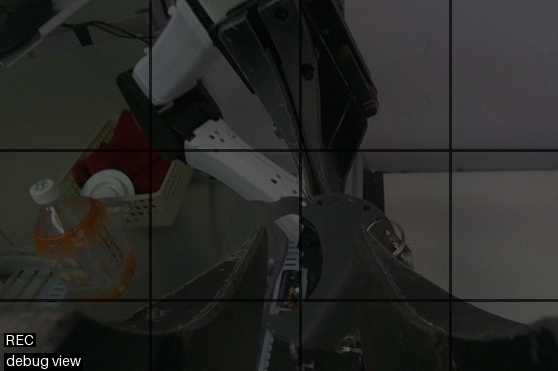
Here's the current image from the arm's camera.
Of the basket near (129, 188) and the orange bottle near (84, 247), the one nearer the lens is the orange bottle.
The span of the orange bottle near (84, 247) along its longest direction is 0.196 m.
